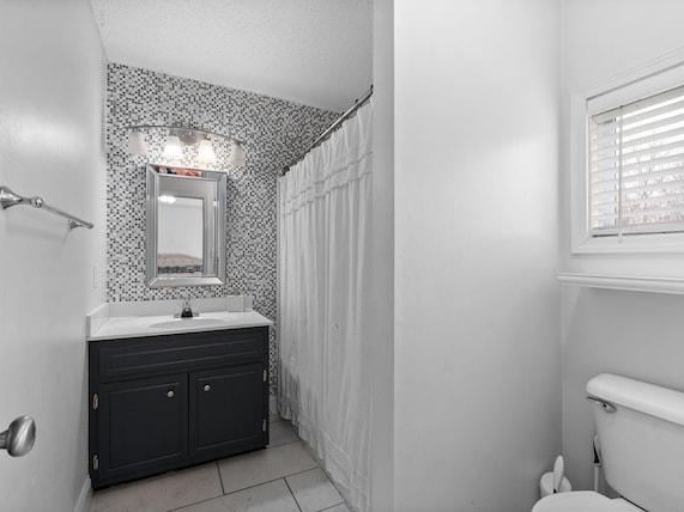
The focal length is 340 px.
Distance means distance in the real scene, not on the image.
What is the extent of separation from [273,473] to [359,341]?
41.1 inches

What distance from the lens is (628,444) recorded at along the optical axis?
3.83ft

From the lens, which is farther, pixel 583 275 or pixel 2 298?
pixel 583 275

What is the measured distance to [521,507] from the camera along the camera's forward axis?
4.51 feet

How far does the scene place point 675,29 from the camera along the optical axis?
119cm

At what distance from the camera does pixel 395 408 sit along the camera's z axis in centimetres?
109

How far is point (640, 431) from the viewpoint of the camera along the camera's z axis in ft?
3.75

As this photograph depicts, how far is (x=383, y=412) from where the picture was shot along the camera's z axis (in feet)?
3.72

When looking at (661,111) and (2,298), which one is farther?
(661,111)

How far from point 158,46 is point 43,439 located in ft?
7.13

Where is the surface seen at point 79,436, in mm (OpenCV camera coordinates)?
(-1285, 882, 1609)

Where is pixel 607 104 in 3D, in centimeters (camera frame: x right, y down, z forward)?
(105, -60, 138)

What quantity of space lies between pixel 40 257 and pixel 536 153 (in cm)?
191

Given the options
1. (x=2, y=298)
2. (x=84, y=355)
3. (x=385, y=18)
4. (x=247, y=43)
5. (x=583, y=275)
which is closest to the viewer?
(x=2, y=298)

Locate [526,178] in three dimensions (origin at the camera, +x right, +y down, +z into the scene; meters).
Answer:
(0.76, -0.32, 1.42)

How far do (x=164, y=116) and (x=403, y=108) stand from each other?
2.04m

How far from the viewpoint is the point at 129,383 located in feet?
6.10

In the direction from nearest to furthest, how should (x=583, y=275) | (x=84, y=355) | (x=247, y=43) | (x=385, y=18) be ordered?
(x=385, y=18) < (x=583, y=275) < (x=84, y=355) < (x=247, y=43)

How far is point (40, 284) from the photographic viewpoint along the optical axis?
3.59 feet

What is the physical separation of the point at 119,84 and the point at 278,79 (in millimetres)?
1087

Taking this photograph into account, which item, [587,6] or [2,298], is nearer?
[2,298]

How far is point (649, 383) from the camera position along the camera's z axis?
1254 mm

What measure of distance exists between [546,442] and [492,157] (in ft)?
3.98
